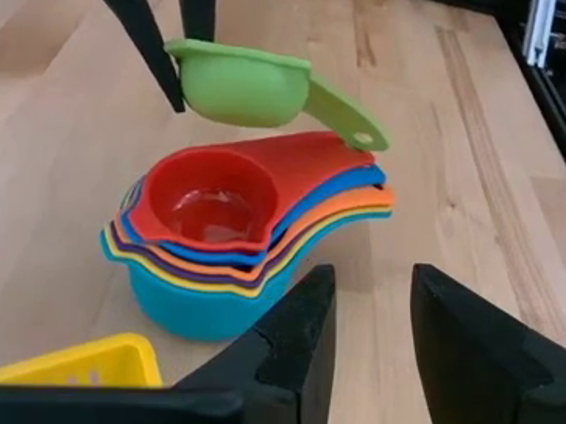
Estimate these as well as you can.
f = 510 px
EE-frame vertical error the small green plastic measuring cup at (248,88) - Up 30 mm.
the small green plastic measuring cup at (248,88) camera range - 181 mm.
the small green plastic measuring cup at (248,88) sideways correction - Left 37 mm.
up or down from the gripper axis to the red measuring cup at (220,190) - Down.
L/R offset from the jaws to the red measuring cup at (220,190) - Left 63 mm.
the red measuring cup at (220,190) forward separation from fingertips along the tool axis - 146 mm.
